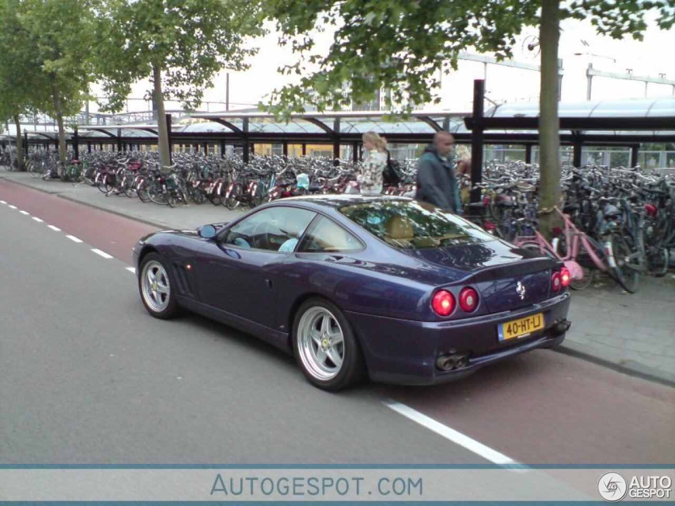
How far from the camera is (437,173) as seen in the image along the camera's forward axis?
7.77 metres

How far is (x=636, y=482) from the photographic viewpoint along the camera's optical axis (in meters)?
3.53

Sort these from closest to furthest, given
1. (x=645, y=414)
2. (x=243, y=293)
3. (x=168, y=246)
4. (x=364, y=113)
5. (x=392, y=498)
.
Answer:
(x=392, y=498), (x=645, y=414), (x=243, y=293), (x=168, y=246), (x=364, y=113)

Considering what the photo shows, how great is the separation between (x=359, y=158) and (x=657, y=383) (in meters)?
21.4

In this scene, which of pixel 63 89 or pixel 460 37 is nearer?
pixel 460 37

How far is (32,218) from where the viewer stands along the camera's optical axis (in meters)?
17.0

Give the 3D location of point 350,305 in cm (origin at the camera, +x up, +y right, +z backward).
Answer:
(-35, 8, -456)

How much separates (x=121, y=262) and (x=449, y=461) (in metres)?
7.72

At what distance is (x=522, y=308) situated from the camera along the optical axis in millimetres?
4719

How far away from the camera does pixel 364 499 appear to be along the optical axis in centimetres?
334

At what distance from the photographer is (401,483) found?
3.50m

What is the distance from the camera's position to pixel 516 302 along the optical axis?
4.66 meters

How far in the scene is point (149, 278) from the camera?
6965 millimetres

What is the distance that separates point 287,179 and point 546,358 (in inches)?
472

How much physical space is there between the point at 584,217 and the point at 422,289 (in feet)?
19.5

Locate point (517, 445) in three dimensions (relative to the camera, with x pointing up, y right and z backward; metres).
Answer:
(-1.09, 1.02, -3.96)

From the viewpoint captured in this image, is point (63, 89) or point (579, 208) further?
point (63, 89)

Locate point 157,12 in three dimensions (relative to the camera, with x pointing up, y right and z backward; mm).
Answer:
(6460, -4819, -18766)

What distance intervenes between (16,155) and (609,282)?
50.4 metres

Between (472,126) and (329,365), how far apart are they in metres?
6.30

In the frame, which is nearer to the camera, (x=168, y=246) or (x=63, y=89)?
(x=168, y=246)

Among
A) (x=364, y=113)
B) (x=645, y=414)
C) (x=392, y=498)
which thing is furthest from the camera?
(x=364, y=113)

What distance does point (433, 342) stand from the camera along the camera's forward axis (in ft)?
13.9
